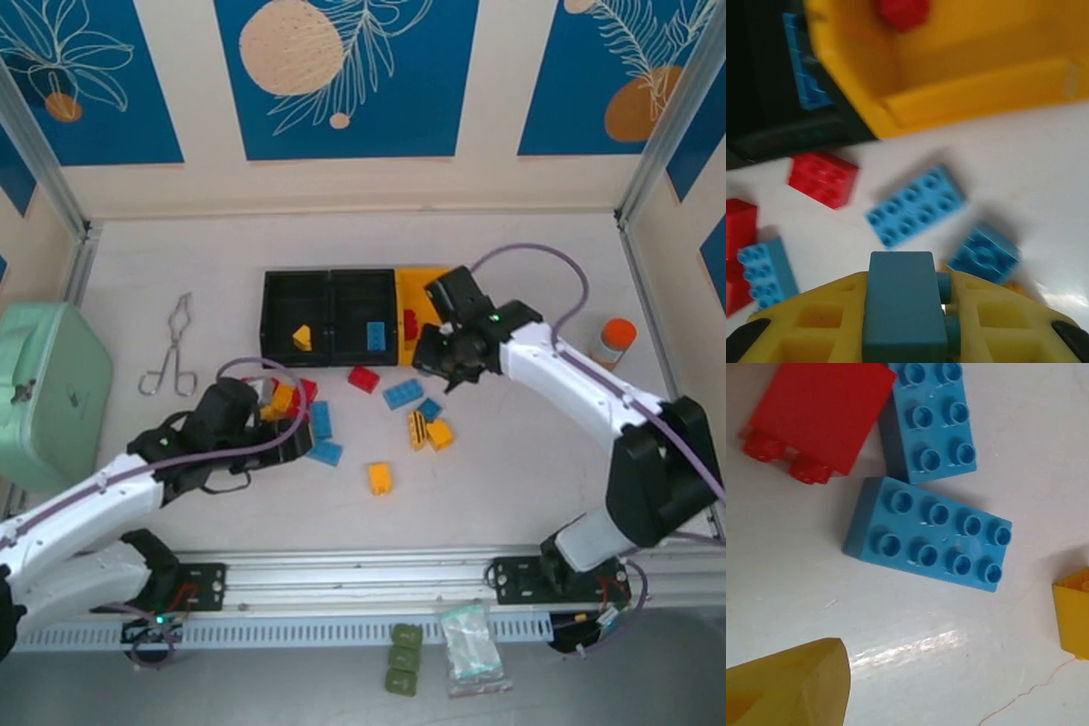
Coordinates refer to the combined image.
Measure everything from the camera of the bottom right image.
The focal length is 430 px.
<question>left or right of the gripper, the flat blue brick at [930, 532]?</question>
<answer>left</answer>
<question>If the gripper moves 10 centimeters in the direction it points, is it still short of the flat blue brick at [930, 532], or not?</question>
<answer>nope</answer>
